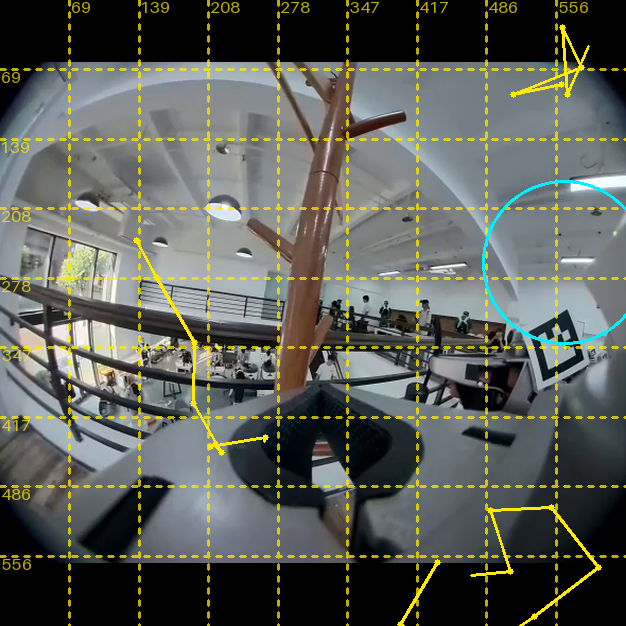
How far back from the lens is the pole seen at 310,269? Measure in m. 0.14
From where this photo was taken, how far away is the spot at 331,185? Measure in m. 0.13
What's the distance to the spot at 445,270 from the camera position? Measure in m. 4.40
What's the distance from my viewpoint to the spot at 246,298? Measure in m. 5.57
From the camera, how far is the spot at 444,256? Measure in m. 4.12
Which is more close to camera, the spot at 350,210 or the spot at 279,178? spot at 279,178
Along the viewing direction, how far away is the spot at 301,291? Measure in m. 0.14
